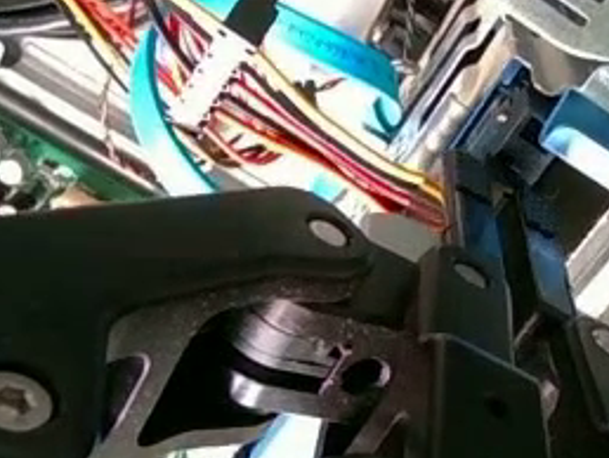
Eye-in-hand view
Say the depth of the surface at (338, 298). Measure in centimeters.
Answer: 11.1 centimeters
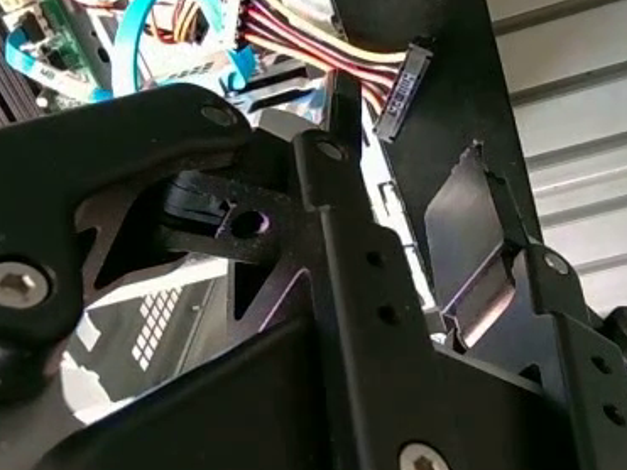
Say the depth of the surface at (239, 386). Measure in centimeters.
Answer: 7.3 centimeters
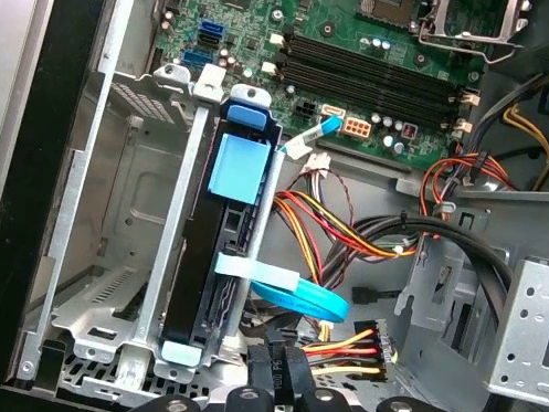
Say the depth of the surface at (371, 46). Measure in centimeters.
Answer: 33.2 centimeters
